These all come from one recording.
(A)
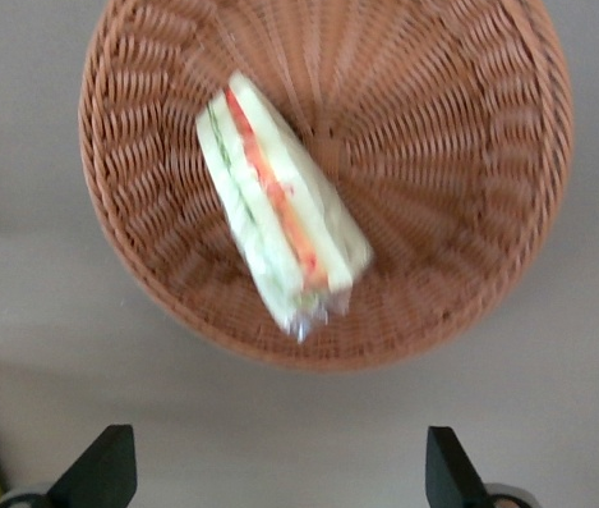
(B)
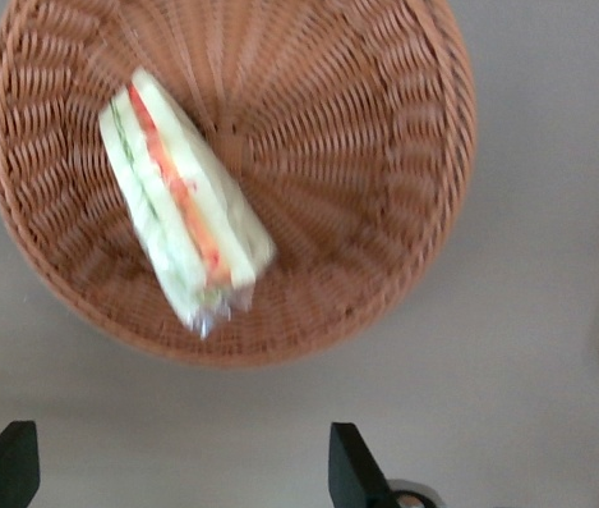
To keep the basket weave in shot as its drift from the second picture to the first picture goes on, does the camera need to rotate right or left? Right
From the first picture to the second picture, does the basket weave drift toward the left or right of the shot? Left
